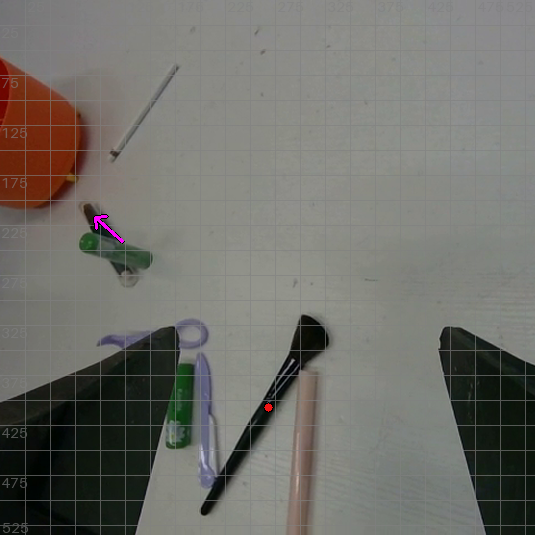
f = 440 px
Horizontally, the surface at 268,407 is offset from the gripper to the left.
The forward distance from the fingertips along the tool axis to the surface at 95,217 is 268mm.
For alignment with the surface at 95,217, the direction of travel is left.
